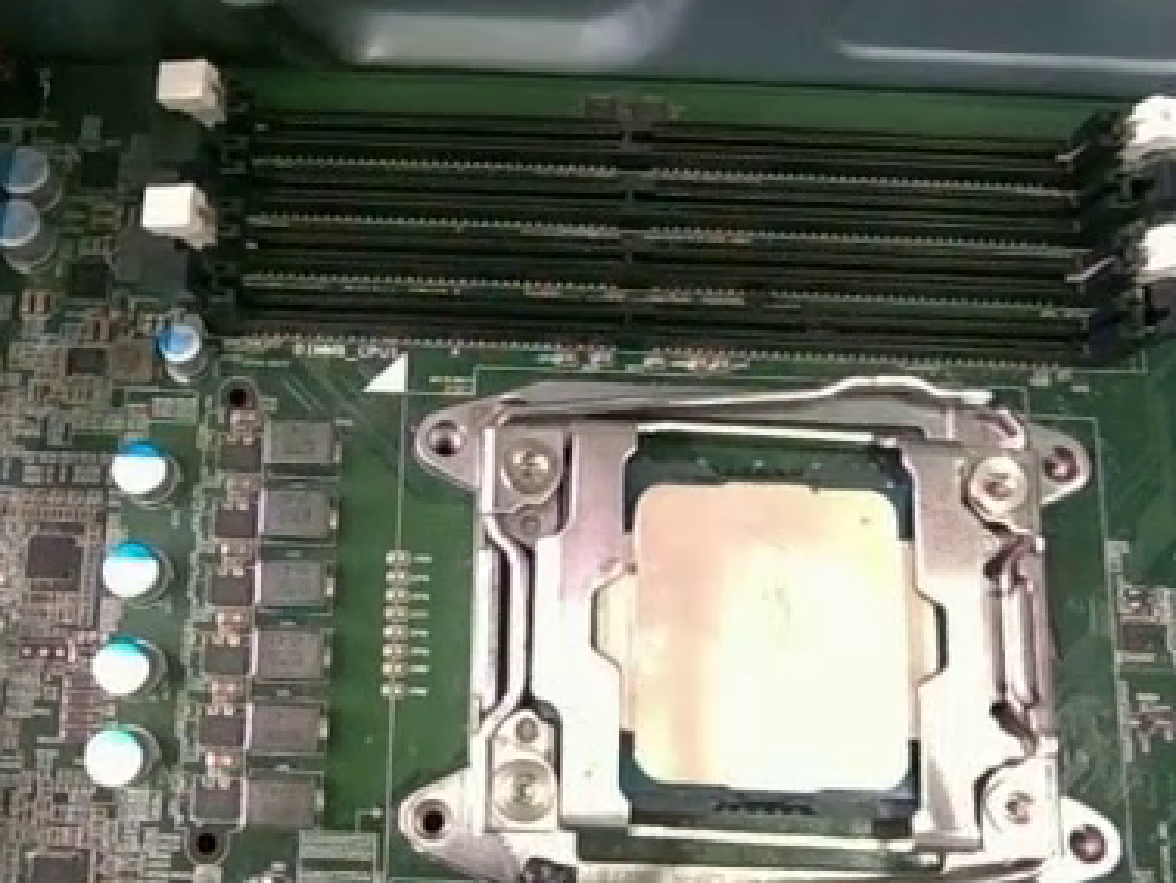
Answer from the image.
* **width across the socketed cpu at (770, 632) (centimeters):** 4.5
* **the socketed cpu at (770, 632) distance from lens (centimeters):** 17.7
